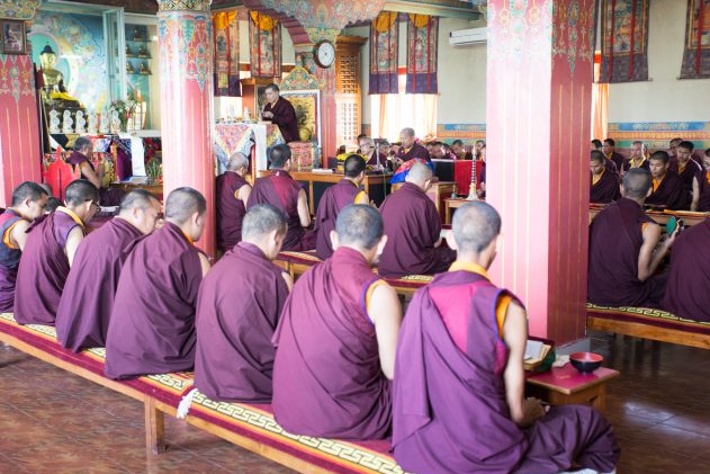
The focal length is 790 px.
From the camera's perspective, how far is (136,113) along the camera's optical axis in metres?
13.5

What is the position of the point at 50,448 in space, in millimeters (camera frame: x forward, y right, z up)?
(3816, -1481, -1027)

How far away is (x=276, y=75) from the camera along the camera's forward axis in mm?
15606

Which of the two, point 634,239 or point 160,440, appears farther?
point 634,239

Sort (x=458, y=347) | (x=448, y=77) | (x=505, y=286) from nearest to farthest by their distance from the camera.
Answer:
(x=458, y=347) < (x=505, y=286) < (x=448, y=77)

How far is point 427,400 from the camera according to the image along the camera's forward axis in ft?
8.55

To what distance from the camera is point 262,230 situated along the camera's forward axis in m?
3.34

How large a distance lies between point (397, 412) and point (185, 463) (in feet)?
4.72

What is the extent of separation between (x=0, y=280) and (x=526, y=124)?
3428 mm

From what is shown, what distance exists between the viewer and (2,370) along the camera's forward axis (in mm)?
5059

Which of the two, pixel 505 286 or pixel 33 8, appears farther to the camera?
pixel 33 8

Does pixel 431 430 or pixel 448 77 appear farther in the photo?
pixel 448 77

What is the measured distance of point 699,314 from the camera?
467cm

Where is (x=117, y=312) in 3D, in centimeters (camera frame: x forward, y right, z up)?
(391, -118, -37)

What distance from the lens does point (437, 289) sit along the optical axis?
2588mm

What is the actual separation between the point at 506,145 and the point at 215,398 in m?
2.16

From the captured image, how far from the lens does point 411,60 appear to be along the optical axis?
54.0 ft

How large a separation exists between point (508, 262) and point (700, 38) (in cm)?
956

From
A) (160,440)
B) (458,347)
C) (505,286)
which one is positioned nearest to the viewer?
(458,347)

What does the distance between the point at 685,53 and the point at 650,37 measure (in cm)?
66

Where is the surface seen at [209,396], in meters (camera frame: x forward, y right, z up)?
(3.48, -0.64, -0.71)

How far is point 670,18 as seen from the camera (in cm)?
1275

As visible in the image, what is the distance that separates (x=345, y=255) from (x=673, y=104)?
11354 millimetres
